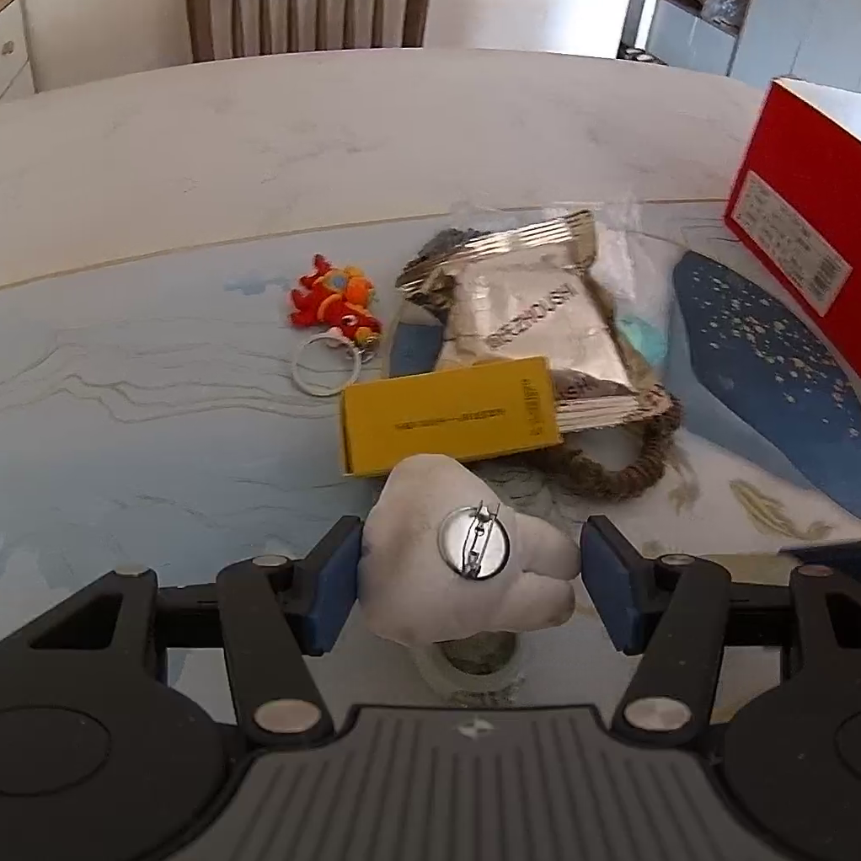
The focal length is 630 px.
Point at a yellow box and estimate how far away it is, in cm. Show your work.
Pixel: (447, 430)
Opposite edges: (341, 434), (553, 399)
Apparent size = sqrt((553 - 341)^2 + (434 - 399)^2) = 215 px
Physical size: about 7.2 cm
Depth = focal length * physical size / apparent size = 630 * 7.2 / 215 = 21.1 cm
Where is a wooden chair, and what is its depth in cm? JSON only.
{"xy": [312, 0], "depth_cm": 100.0}
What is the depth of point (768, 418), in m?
0.282
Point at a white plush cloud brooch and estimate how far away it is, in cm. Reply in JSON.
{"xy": [464, 564], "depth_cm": 13.3}
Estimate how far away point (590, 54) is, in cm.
134.7
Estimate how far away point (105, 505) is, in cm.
20.6
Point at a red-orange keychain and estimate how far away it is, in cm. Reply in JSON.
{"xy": [338, 307], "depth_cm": 28.0}
